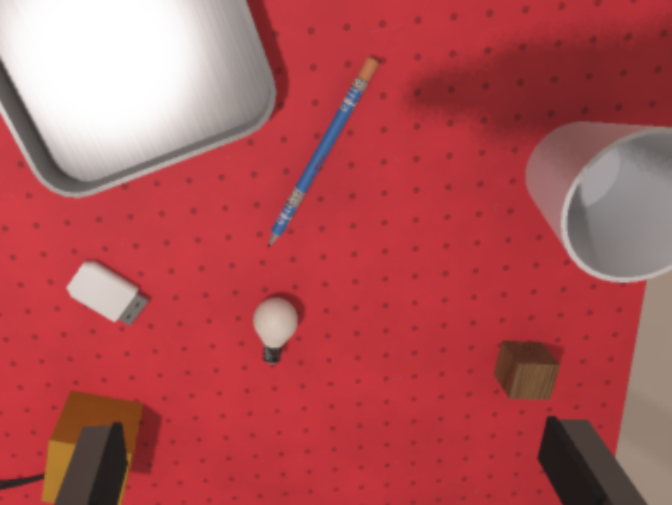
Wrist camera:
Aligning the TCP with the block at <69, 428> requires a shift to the left.
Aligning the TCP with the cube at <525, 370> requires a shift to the right.
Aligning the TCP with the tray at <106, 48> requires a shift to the left.
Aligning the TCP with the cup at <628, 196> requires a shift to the right.
